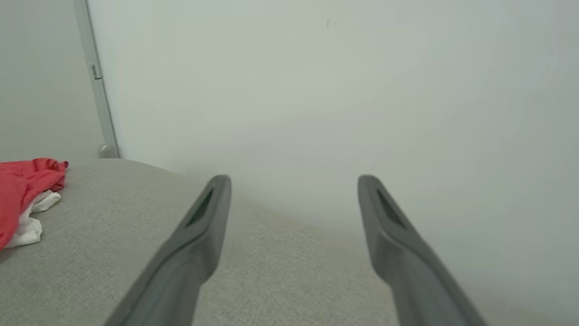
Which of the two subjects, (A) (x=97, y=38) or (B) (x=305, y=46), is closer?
(B) (x=305, y=46)

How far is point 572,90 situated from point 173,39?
2.284ft

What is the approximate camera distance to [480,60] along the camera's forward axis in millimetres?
410

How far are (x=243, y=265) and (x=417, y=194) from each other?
0.31 metres

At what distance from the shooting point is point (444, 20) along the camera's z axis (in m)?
0.42

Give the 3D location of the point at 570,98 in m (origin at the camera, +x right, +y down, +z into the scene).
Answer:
(0.341, -0.078, 0.373)

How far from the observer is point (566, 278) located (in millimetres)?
432

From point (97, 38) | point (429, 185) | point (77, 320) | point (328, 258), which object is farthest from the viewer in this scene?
point (97, 38)

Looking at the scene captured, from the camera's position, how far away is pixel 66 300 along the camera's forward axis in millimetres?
286

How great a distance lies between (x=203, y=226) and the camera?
8.4 centimetres

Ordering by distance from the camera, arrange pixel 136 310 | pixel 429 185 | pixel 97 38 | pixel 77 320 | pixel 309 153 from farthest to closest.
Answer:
1. pixel 97 38
2. pixel 309 153
3. pixel 429 185
4. pixel 77 320
5. pixel 136 310

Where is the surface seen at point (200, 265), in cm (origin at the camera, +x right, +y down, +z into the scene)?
(-2.2, 2.6, 8.0)

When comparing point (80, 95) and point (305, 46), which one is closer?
point (305, 46)

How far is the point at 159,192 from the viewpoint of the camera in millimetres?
492

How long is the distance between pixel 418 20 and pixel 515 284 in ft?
1.38

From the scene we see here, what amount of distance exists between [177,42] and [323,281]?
1.939ft

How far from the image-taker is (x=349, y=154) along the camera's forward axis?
0.55 meters

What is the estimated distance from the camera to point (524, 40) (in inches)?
14.96

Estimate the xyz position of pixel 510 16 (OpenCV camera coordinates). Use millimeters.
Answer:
(271, -180, 381)

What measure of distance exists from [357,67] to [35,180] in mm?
508

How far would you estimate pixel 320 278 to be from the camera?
0.34 meters

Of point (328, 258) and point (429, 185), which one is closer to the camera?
point (328, 258)

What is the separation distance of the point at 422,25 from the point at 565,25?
161 mm
